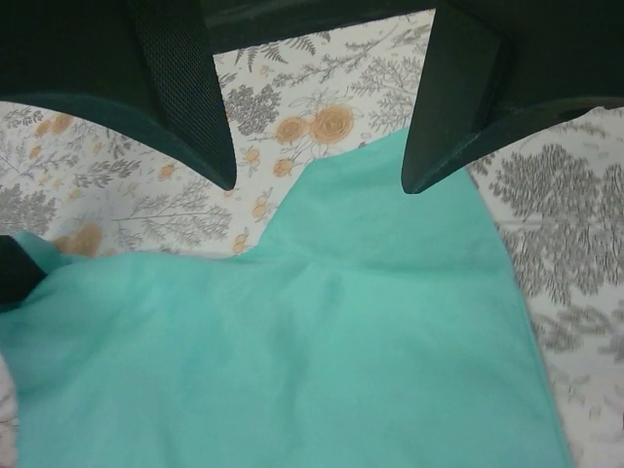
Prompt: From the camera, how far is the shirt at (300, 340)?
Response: ~27.3 cm

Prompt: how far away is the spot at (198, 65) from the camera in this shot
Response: ~10.0 cm

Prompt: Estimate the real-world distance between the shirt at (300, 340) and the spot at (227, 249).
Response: ~10.7 cm

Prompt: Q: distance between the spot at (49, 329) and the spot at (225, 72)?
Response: ~30.8 cm

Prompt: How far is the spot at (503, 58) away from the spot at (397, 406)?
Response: ~21.7 cm

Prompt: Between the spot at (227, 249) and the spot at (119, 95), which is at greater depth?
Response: the spot at (227, 249)

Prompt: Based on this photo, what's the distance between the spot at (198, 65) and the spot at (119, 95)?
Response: ~4.5 cm

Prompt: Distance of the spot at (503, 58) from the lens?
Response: ~7.1 cm

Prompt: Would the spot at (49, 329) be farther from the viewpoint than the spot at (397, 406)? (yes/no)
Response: yes

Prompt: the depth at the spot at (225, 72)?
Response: ~41.9 cm

